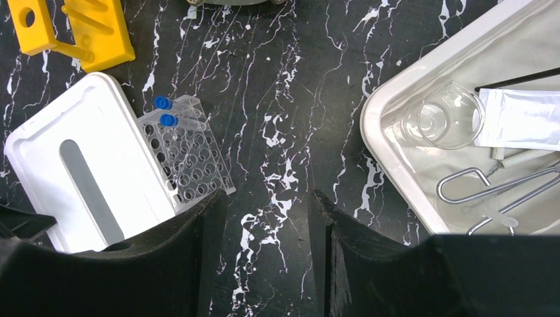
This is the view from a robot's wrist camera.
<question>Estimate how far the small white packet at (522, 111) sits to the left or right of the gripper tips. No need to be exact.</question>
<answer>Right 25 centimeters.</answer>
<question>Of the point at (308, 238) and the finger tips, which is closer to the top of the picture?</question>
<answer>The finger tips.</answer>
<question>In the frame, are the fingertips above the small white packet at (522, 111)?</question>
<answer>No.</answer>
